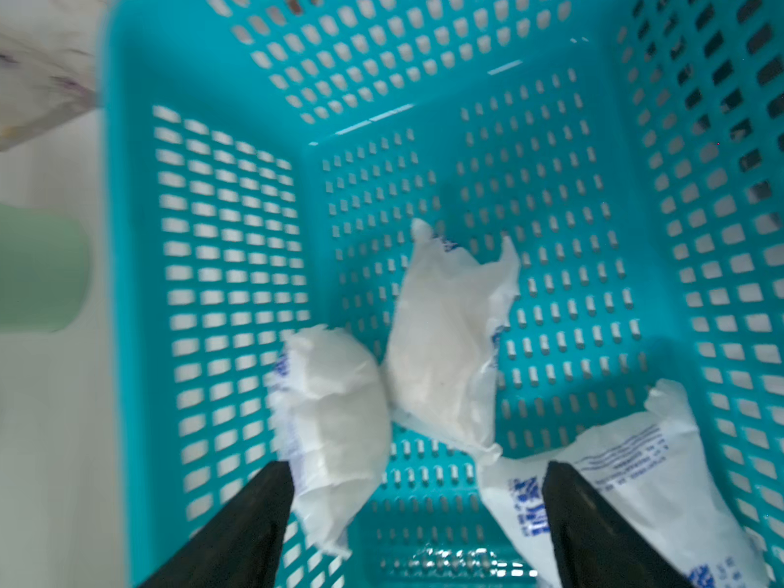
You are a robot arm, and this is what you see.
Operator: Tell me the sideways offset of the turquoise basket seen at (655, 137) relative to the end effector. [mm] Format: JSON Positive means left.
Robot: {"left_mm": -116}
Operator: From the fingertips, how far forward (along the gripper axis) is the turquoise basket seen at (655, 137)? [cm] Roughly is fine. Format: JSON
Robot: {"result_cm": 11}
